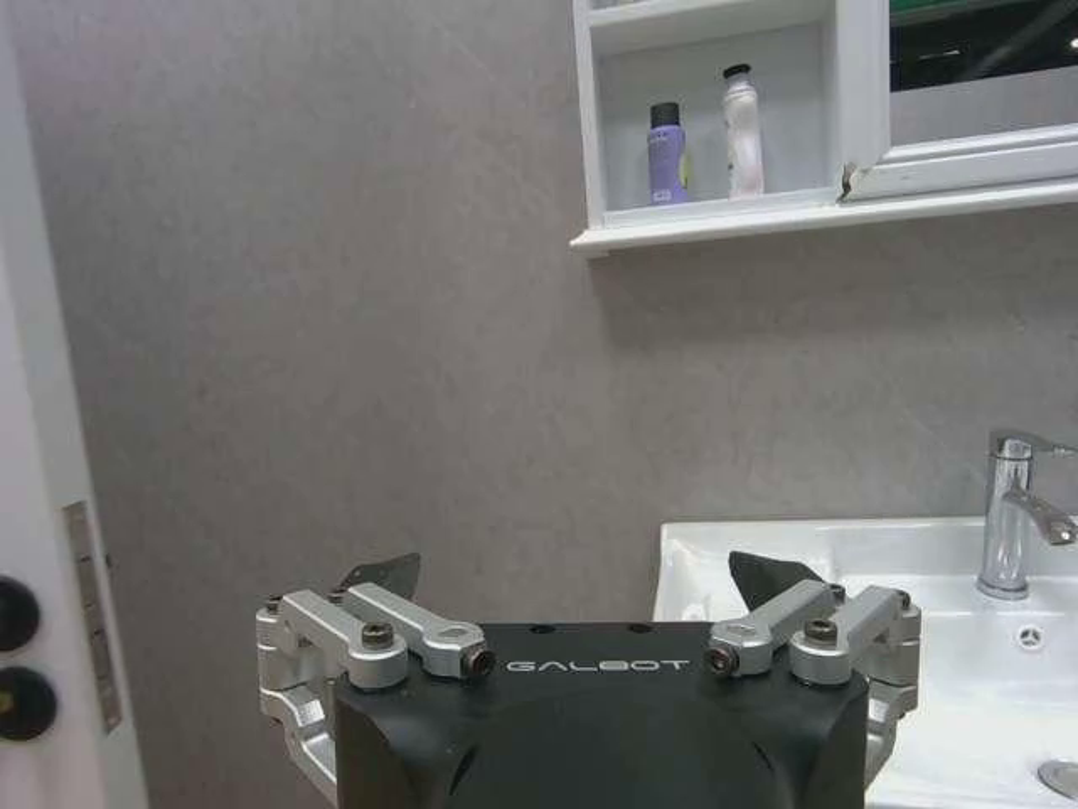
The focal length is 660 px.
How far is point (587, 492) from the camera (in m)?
0.923
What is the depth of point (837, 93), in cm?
70.0
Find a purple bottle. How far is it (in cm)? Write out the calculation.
Position in the image: (667, 164)
Opposite edges: (665, 103), (670, 202)
Apparent size = sqrt((670 - 665)^2 + (202 - 103)^2) = 99 px
Physical size ≈ 11.5 cm
Distance = focal length * physical size / apparent size = 660 * 11.5 / 99 = 76.7 cm
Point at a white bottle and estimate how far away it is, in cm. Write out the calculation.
Position in the image: (738, 101)
Opposite edges: (738, 64), (747, 195)
Apparent size = sqrt((747 - 738)^2 + (195 - 64)^2) = 131 px
Physical size ≈ 14.8 cm
Distance = focal length * physical size / apparent size = 660 * 14.8 / 131 = 74.6 cm
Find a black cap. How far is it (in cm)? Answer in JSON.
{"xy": [664, 113], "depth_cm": 76.7}
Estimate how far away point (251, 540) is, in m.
1.038
